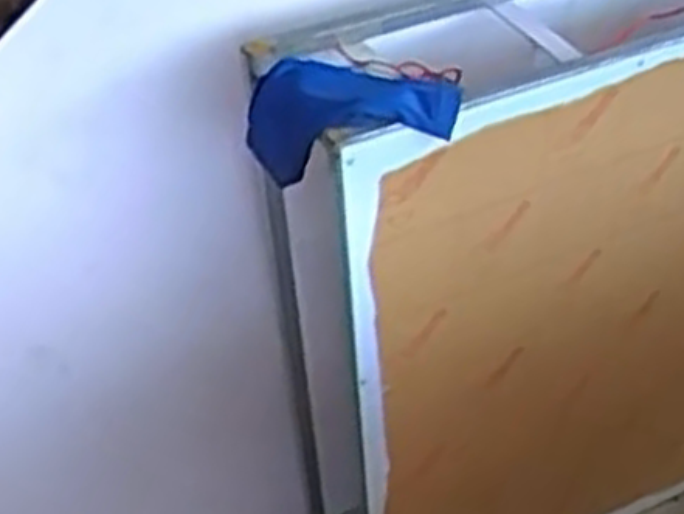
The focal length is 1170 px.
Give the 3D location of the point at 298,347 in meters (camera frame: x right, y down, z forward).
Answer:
(-0.050, 0.107, 1.397)

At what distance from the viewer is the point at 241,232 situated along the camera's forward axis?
50.88 inches

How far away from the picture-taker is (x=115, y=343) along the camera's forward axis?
1390mm

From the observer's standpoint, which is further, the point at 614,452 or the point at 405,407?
the point at 614,452

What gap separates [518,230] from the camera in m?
1.232

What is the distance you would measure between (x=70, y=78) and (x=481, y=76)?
420 millimetres

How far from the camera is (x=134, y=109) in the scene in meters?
1.262

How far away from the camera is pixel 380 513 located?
1.357 meters

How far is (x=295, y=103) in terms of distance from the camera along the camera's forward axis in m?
1.085

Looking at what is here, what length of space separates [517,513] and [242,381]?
39.1cm

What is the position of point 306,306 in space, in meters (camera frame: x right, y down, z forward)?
(-0.039, 0.055, 1.309)

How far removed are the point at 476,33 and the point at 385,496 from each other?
0.528 metres

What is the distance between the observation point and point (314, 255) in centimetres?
121.9

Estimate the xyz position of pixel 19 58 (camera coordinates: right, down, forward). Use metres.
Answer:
(-0.322, -0.198, 1.251)

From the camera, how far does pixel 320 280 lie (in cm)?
125.0

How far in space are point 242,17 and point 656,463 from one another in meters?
0.822

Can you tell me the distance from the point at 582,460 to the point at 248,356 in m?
0.457

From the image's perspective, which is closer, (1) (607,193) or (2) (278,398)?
(1) (607,193)

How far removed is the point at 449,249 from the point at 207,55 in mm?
320

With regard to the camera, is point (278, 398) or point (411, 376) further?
point (278, 398)

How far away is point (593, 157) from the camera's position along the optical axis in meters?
1.214
